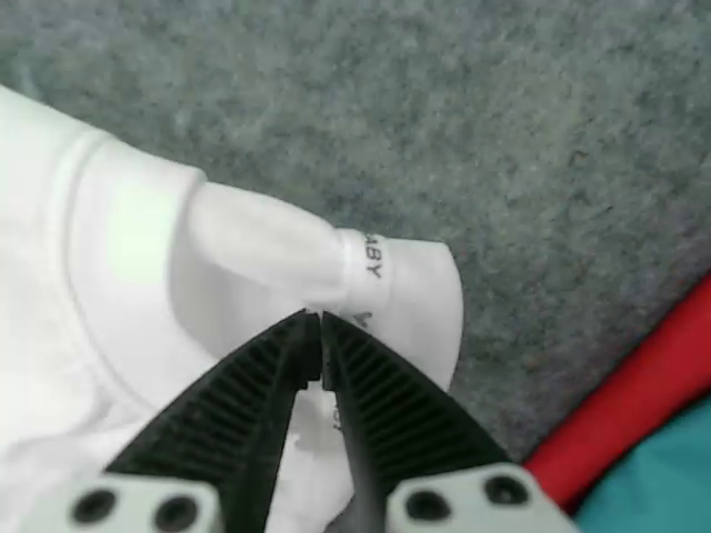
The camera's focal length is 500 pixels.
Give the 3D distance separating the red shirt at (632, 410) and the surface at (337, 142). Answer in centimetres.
10 centimetres
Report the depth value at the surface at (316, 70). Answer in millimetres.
107 millimetres
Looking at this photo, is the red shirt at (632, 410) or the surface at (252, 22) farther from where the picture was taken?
the red shirt at (632, 410)
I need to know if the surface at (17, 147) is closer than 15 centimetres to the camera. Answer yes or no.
yes
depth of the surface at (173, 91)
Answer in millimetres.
108 millimetres
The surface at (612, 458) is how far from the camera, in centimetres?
13 centimetres
